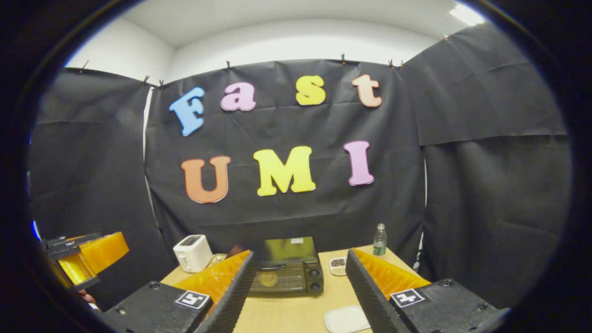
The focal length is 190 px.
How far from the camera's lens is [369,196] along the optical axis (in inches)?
41.97

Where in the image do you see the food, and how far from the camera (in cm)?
[268, 280], 51.1 cm

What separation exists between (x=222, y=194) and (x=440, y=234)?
1.412m

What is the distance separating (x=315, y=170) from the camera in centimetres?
110.7

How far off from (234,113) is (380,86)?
3.513 ft

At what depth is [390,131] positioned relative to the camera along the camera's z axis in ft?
3.674

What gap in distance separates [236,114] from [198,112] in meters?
0.270

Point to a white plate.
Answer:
(347, 319)

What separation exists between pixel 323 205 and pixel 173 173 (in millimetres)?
971

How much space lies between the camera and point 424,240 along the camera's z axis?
3.159 feet

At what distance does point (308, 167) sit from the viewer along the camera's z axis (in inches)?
43.47

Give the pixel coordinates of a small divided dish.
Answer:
(338, 265)

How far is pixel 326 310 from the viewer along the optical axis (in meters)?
0.419

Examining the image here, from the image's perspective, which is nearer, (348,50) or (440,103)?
(440,103)

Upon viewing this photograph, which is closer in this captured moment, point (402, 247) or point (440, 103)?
point (440, 103)

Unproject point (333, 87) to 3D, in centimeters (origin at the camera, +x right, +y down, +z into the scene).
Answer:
(25.9, -63.0, 115.7)

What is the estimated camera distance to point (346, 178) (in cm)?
109.4

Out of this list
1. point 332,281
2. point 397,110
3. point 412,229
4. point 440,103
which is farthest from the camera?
point 397,110

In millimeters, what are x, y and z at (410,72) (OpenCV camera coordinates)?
(873, -861, 1029)

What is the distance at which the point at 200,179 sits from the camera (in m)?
1.020
